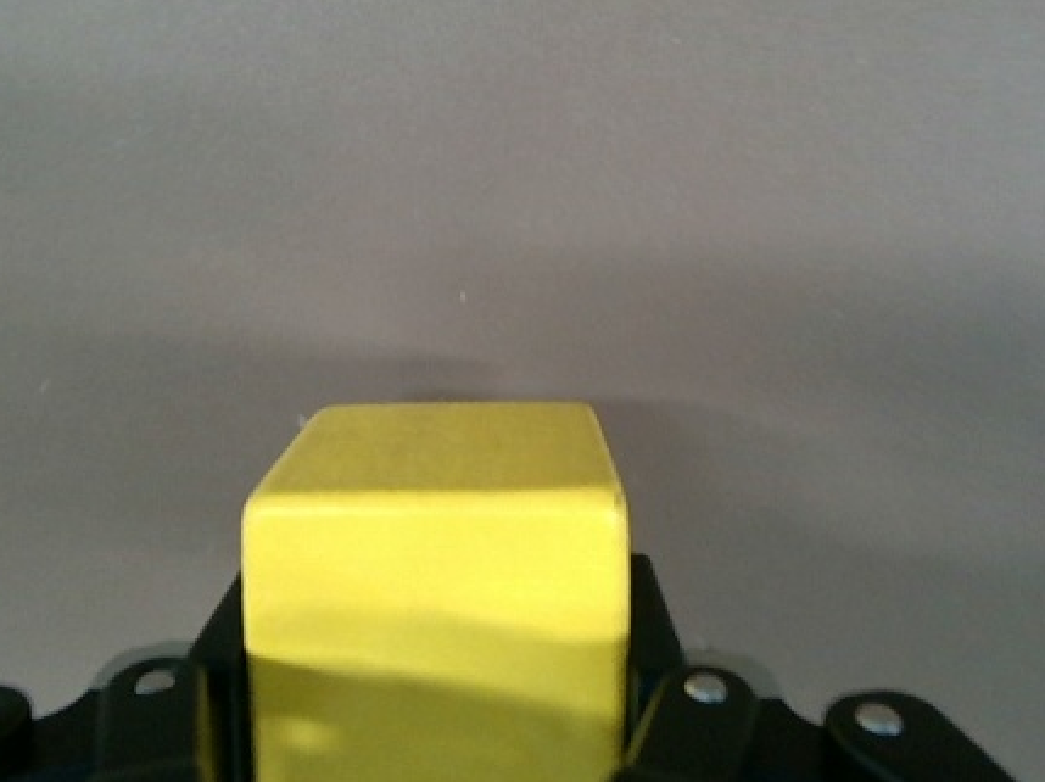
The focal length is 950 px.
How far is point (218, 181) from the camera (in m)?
0.203
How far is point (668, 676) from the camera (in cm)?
11.8
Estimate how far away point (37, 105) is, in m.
0.202
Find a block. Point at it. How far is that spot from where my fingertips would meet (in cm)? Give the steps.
Where the fingertips would meet: pixel (458, 605), depth ~ 16.4 cm
Block: pixel (434, 549), depth ~ 12.3 cm
Ahead = object depth - fingertip depth = 12.3 - 16.4 = -4.1 cm
Right of the fingertips ~ 0.0 cm
Down from the fingertips ~ -2.2 cm
Total distance = sqrt(ahead**2 + right**2 + down**2) = sqrt((-4.1)**2 + 0.0**2 + (-2.2)**2) = 4.7 cm
